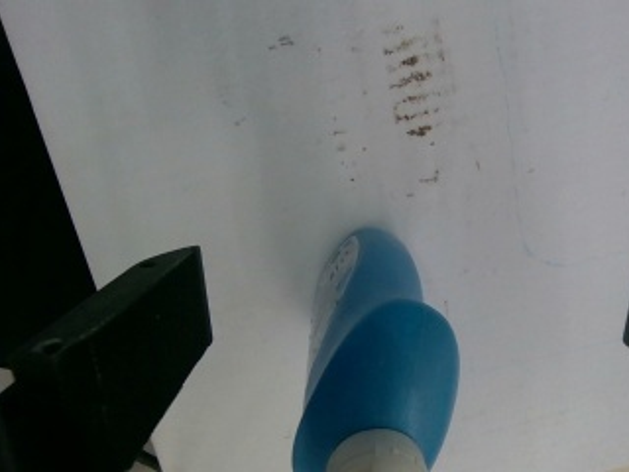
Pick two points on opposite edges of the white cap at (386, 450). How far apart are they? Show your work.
Actual span ≈ 2.6 cm
Opposite edges: (335, 450), (417, 450)
Span in pixels = 417 − 335 = 82 px
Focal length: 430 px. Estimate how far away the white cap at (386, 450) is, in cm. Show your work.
Depth = focal length × actual span / span in pixels = 430 × 2.6 / 82 = 13.6 cm
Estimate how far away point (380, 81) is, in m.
0.280
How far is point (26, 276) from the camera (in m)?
0.376
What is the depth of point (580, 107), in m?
0.296
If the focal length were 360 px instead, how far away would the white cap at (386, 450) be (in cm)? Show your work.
Depth = focal length × actual span / span in pixels = 360 × 2.6 / 82 = 11.4 cm
